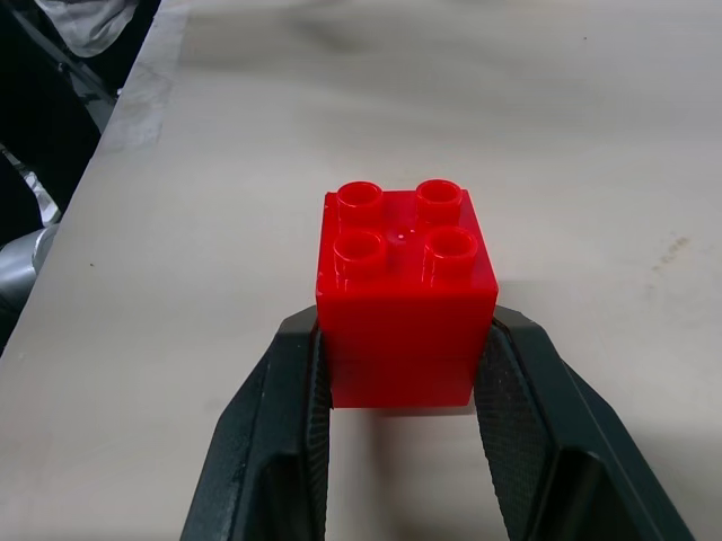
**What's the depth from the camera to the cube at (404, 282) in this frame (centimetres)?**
Its depth is about 7.6 centimetres.

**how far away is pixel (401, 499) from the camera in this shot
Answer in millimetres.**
92 millimetres from the camera.

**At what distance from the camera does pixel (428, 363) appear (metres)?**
Estimated at 0.086 metres.

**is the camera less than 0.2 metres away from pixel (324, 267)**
Yep.

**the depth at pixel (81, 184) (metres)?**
Looks like 0.189 metres.

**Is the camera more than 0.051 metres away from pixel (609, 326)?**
Yep.

